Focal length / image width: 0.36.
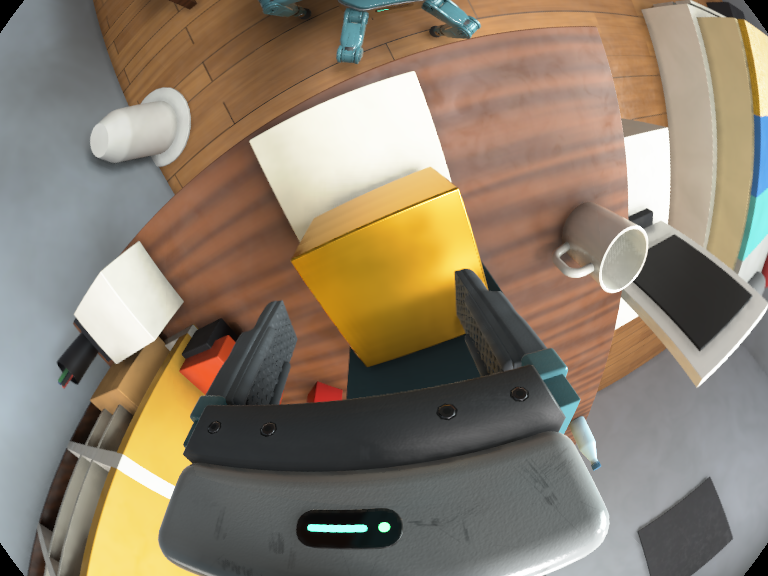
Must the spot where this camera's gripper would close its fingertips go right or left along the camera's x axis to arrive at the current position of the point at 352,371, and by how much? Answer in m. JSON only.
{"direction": "left", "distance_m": 0.022}

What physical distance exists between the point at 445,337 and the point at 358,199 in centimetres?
13.9

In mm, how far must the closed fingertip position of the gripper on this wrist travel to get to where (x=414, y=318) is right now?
67

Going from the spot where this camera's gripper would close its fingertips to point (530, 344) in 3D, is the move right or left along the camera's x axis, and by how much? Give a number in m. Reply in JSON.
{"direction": "right", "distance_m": 0.056}

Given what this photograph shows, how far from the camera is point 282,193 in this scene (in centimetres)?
27.0

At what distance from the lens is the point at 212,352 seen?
0.310 meters

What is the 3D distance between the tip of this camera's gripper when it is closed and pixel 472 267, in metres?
0.082

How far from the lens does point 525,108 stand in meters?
0.231

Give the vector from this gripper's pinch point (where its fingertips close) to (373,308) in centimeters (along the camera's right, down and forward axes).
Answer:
(0.0, 0.4, 5.1)

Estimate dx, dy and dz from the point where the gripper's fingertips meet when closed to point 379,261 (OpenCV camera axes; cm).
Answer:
(0.4, -2.8, 3.0)

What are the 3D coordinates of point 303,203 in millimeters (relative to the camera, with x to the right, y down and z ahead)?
(-86, -90, 278)

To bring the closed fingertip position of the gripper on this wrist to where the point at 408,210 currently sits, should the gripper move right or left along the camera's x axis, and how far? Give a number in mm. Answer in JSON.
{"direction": "right", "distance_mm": 22}

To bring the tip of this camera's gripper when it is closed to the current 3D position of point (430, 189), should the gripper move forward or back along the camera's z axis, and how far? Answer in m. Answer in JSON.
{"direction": "forward", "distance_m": 0.020}

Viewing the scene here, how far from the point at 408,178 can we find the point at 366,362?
0.532 ft

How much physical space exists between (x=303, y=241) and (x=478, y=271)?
130 mm

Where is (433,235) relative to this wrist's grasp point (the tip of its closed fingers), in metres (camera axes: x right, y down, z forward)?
(0.039, -0.044, 0.021)

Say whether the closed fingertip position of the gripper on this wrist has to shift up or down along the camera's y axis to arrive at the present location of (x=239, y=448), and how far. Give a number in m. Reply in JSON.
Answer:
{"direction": "down", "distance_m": 0.028}

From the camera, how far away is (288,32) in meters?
0.649

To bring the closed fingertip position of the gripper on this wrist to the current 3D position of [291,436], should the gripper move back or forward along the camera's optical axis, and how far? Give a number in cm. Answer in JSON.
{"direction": "back", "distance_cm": 9.7}

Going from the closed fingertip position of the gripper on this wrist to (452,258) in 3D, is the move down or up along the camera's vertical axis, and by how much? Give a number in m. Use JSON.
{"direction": "up", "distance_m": 0.031}
